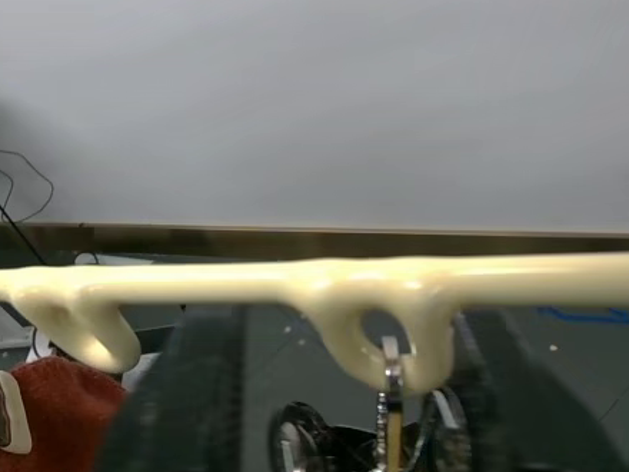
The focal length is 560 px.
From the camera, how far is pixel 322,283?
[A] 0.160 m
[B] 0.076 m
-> B
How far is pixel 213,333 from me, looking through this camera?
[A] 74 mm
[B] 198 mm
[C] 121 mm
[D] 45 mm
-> A
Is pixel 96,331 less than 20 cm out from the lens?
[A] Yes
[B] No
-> A
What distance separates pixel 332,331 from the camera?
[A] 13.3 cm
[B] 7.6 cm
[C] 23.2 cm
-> B
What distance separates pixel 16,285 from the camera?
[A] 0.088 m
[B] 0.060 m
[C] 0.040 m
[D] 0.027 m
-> A
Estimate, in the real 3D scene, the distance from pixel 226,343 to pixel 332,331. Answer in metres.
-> 0.014 m
